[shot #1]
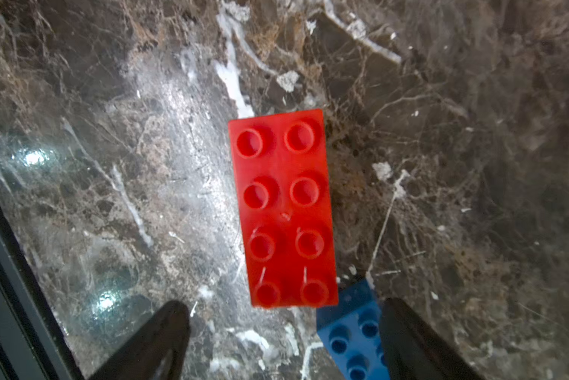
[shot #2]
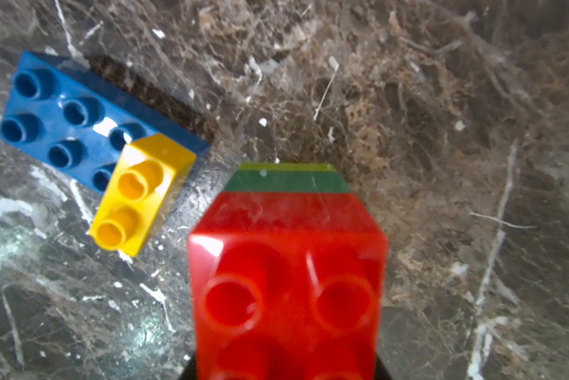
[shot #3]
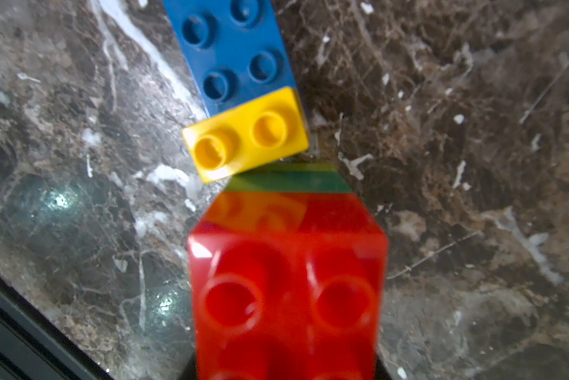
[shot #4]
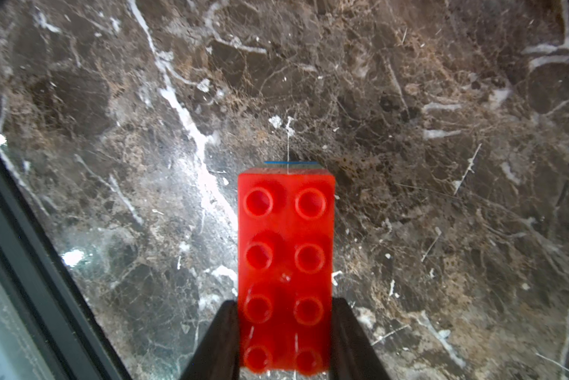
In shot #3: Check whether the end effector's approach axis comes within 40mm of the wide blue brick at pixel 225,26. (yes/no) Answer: No
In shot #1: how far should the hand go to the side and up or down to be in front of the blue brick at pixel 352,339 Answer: Right 32mm / down 34mm
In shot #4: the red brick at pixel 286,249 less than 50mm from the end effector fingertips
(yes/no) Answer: Yes
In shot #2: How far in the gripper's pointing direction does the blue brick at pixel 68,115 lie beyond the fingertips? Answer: Around 21mm
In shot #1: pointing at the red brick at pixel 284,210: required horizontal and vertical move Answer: Left 1mm / up 38mm
